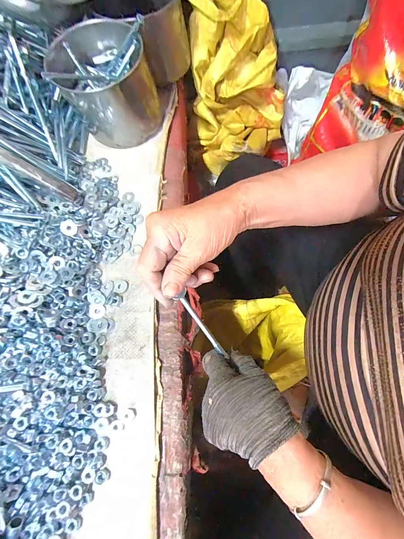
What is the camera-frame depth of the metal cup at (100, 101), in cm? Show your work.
Edges: (69, 27), (156, 134)
Physical span across the line of sight ≈ 21.2 cm
Span in the image = √((156 − 69)² + (134 − 27)²) = 138 px
Focal length ≈ 250 px
Distance = focal length × physical span ÷ span in the image = 250 × 21.2 ÷ 138 = 38.4 cm
